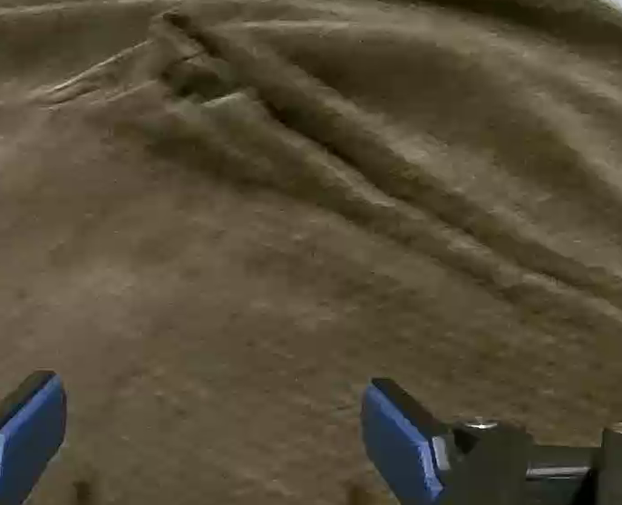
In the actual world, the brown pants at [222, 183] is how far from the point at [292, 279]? 2.1 in.
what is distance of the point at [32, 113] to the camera 10.8 in.
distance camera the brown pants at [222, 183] 10.4 in.
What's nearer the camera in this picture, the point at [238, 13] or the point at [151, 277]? The point at [151, 277].
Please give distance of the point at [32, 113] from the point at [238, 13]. 4.4 in.
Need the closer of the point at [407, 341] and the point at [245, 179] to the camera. The point at [407, 341].
